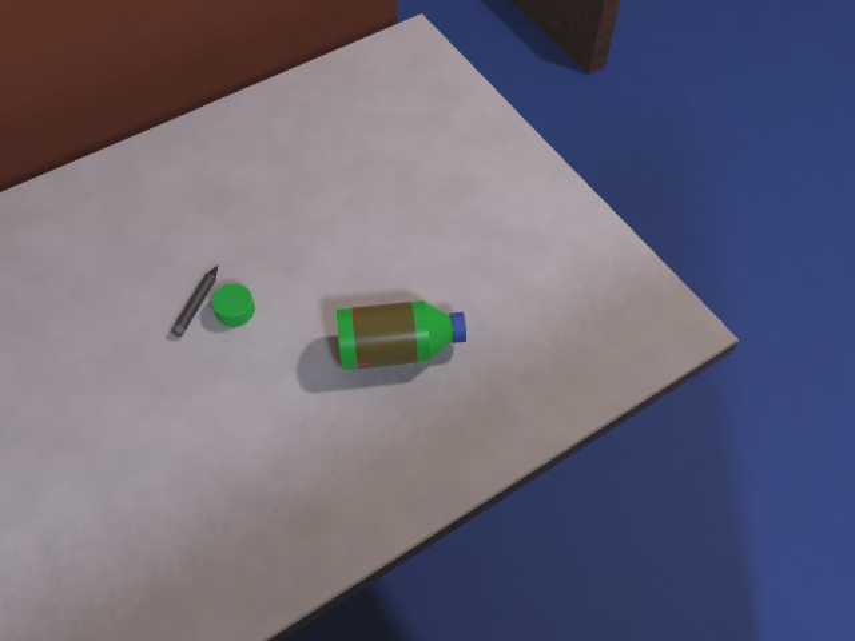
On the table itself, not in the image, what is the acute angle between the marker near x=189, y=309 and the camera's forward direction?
20°
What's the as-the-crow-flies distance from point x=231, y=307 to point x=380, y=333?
16.8 cm
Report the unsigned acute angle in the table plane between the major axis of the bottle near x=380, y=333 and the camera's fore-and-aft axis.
82°
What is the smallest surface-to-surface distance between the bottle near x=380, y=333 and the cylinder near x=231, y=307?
9.3 cm
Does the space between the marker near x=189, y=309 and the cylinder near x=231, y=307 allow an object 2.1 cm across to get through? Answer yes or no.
No
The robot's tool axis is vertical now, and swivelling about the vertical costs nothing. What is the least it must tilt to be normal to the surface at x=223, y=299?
0°
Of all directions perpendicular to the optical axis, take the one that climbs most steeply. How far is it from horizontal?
32°
